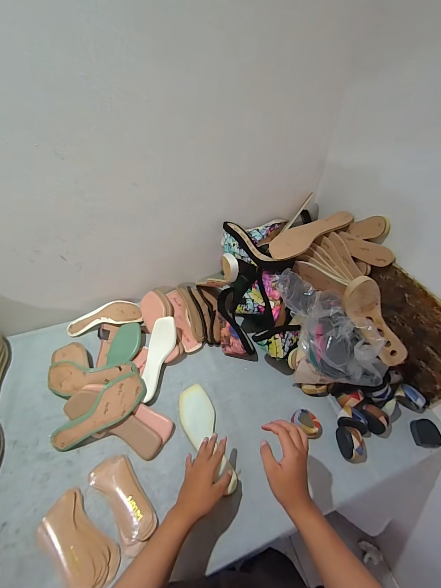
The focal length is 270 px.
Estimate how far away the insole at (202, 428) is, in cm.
62.4
